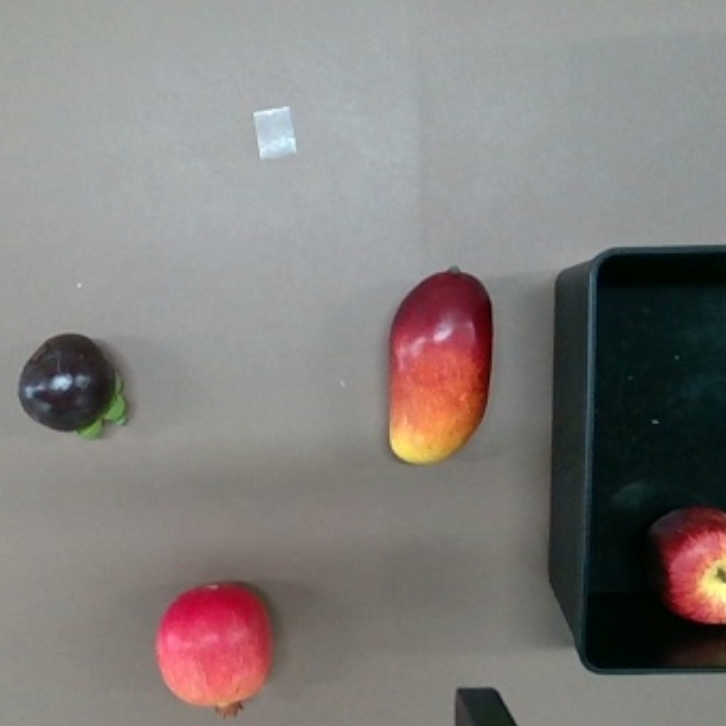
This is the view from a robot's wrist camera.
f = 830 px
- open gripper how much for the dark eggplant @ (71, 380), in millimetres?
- 60 mm
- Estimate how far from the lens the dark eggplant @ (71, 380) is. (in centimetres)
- 50.9 cm
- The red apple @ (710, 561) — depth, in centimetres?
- 49.5 cm
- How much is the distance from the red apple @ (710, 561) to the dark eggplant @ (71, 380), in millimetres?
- 403 mm
